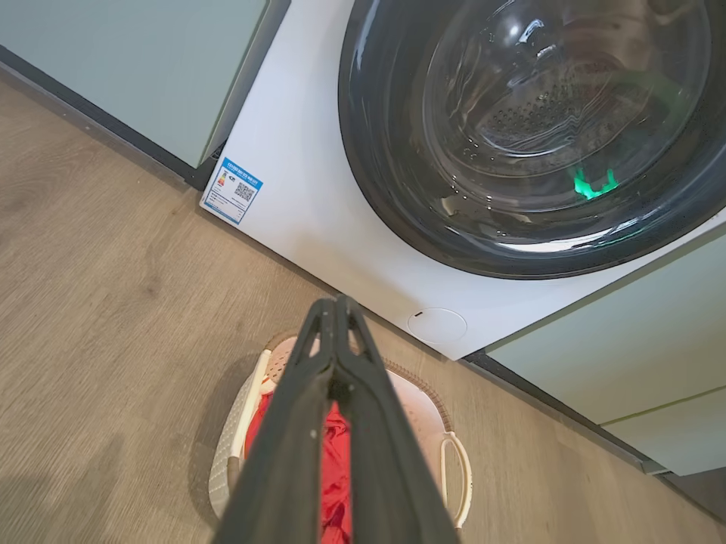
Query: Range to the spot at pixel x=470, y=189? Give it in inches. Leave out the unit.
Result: 20.2
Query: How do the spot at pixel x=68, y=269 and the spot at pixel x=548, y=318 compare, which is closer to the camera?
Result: spot at pixel x=68, y=269
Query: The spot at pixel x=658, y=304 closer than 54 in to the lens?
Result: yes
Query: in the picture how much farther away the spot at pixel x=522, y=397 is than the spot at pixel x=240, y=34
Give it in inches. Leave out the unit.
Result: 20.7
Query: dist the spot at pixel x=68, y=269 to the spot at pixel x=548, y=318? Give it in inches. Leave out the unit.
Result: 30.3
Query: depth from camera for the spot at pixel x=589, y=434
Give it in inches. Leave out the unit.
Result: 40.8
